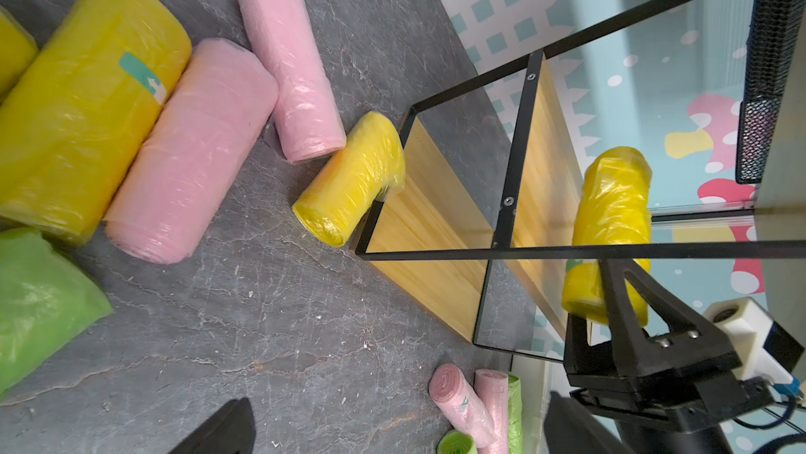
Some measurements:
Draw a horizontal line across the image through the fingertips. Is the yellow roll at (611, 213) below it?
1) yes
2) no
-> 2) no
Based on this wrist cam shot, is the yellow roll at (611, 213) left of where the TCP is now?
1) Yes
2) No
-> 2) No
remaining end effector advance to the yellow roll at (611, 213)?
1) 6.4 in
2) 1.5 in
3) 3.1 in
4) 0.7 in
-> 1) 6.4 in
